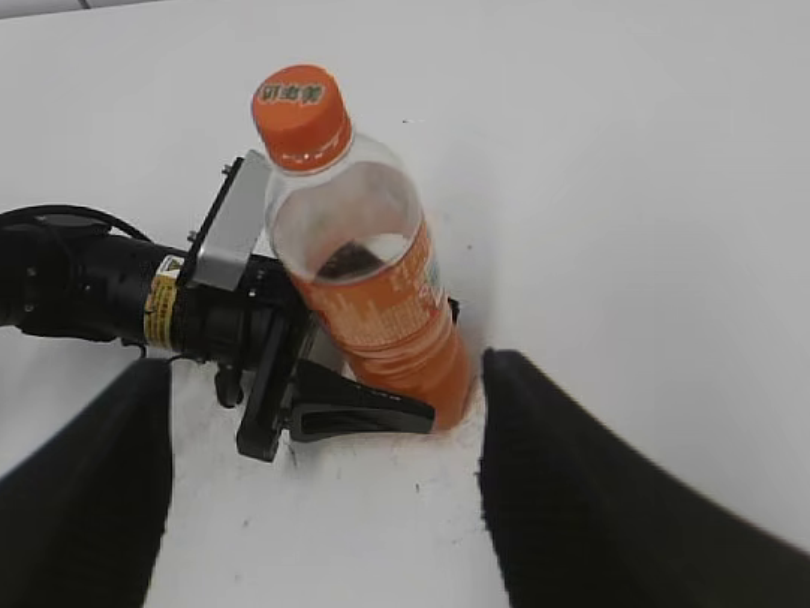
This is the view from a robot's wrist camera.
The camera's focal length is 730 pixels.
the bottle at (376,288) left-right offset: 0.020 m right.
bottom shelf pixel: Not in the image.
